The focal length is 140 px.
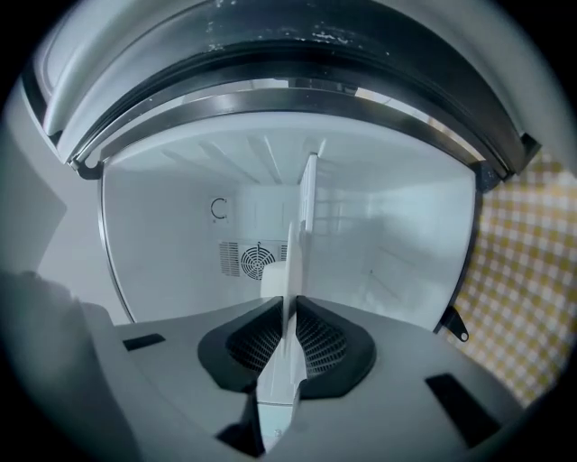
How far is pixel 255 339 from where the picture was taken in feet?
0.215

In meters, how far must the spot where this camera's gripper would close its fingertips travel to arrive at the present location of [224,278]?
0.268

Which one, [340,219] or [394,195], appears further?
[340,219]

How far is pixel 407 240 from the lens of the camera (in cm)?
17.1

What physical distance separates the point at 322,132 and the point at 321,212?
8.49 inches

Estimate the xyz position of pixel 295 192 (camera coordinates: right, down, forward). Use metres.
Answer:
(0.014, -0.078, 0.270)

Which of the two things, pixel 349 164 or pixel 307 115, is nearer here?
pixel 307 115

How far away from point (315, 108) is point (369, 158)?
65 millimetres

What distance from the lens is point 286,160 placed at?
12.3cm

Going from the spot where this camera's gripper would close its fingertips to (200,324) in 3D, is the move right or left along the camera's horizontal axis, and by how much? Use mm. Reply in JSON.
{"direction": "left", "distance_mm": 37}

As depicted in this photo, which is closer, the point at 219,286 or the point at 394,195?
the point at 394,195

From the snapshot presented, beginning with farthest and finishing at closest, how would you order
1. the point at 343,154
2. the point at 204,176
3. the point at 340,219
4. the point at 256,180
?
the point at 340,219, the point at 256,180, the point at 204,176, the point at 343,154

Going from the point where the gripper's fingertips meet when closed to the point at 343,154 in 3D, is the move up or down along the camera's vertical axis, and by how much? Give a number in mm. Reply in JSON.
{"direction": "up", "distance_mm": 115}

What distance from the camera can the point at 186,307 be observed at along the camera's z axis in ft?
0.718

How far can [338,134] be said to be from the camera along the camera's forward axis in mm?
71

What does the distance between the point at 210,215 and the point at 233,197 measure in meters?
0.071

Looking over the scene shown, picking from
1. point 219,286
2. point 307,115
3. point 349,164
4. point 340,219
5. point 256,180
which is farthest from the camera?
point 219,286

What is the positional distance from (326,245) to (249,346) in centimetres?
25.8

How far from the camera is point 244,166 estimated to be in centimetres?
14.6

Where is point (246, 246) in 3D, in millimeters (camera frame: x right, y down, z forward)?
(-94, 35, 297)

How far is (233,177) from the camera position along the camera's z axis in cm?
20.1

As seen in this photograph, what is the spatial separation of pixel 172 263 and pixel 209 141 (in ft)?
0.738

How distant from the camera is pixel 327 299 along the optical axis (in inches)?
12.43

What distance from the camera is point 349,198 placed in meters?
0.271

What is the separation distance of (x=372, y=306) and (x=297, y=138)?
32.2 cm

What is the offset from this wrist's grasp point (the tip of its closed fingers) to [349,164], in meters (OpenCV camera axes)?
(0.066, -0.118, 0.012)

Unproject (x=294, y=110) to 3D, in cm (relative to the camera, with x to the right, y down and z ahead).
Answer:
(0.3, -6.7, 6.2)
